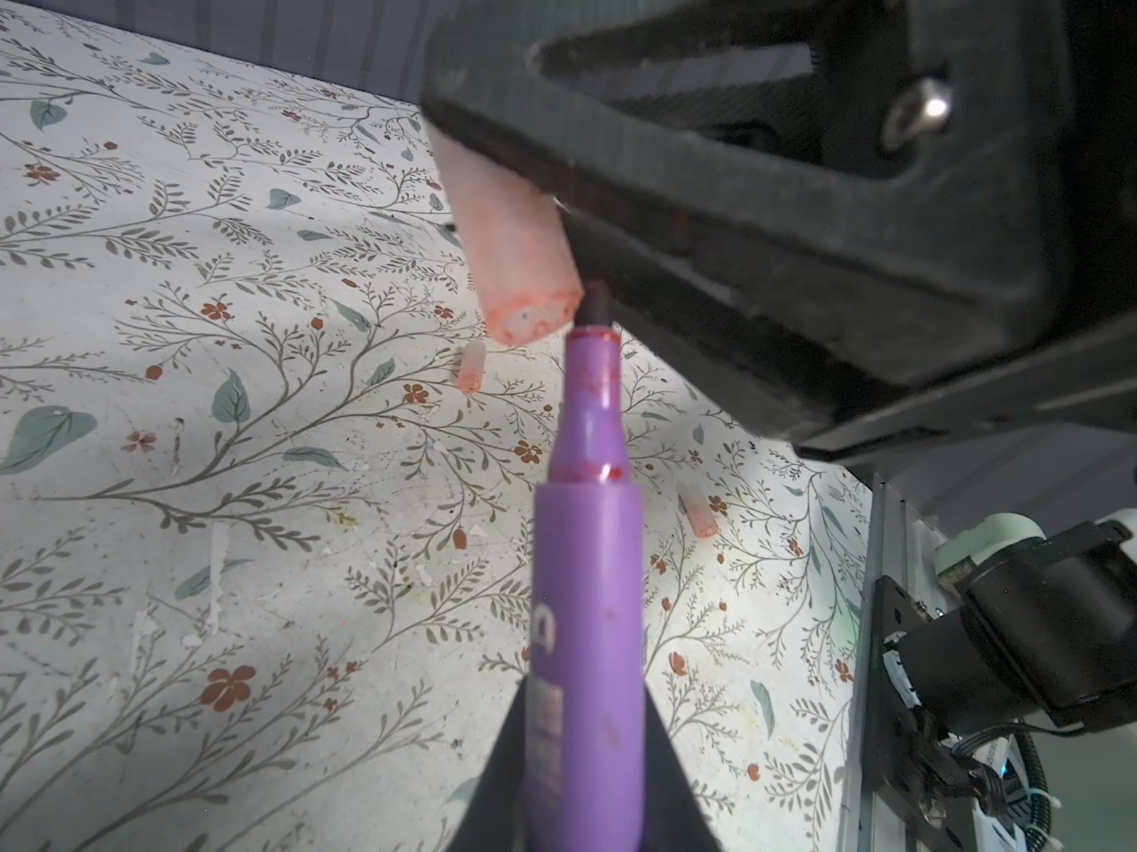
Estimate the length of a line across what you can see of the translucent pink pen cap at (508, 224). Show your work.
True size ≈ 1.5 cm
Edges: (460, 239), (557, 209)
Apparent size = sqrt((557 - 460)^2 + (239 - 209)^2) = 102 px
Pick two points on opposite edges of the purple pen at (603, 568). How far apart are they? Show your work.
True size ≈ 1.3 cm
Edges: (534, 568), (642, 568)
Apparent size = 642 - 534 = 108 px
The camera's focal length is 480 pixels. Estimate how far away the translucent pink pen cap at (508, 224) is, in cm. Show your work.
Depth = focal length * true size / apparent size = 480 * 1.5 / 102 = 7.1 cm
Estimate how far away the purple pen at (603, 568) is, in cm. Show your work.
Depth = focal length * true size / apparent size = 480 * 1.3 / 108 = 5.8 cm
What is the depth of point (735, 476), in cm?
41.5
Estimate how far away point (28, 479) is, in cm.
16.6
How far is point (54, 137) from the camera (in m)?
0.270
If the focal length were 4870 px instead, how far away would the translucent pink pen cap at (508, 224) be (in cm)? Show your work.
Depth = focal length * true size / apparent size = 4870 * 1.5 / 102 = 71.6 cm
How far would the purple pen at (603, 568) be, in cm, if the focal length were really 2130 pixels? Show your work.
Depth = focal length * true size / apparent size = 2130 * 1.3 / 108 = 25.6 cm
